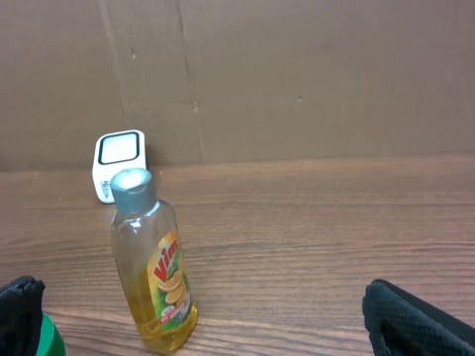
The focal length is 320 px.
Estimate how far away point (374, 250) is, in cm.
36.3
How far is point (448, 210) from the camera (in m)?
0.412
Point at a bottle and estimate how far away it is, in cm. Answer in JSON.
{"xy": [144, 231], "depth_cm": 24.0}
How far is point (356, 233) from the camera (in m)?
0.394
